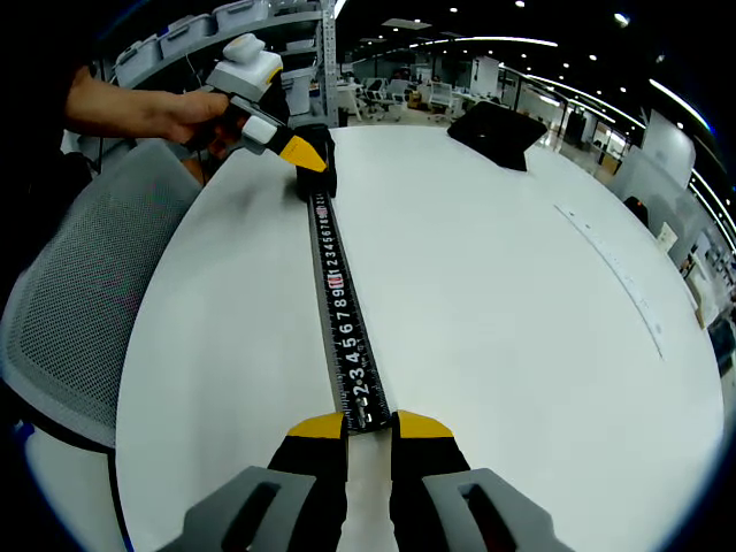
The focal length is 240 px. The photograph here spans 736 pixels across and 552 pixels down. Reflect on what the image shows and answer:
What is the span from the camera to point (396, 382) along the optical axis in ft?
0.47

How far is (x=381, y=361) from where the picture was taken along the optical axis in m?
0.15

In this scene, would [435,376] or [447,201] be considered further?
[447,201]

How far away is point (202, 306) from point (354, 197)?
20.4 centimetres

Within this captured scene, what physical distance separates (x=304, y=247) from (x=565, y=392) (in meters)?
0.26

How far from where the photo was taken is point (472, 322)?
17.0 cm

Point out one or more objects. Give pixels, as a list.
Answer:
- grey mesh chair (69, 312)

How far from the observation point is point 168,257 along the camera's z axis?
0.21 metres

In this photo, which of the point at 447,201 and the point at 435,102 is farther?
the point at 435,102

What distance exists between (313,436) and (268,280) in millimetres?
144

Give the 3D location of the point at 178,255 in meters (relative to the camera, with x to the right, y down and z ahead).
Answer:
(-0.222, -0.042, 0.213)

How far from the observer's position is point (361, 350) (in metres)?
0.13

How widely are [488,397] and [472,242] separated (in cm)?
15.4

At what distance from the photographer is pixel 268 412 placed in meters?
0.13

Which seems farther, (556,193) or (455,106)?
(455,106)

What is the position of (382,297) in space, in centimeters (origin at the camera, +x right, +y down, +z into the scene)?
(0.8, 0.4, 18.3)

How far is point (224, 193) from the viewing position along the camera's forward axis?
0.30 meters

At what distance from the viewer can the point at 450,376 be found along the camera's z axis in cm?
14.5
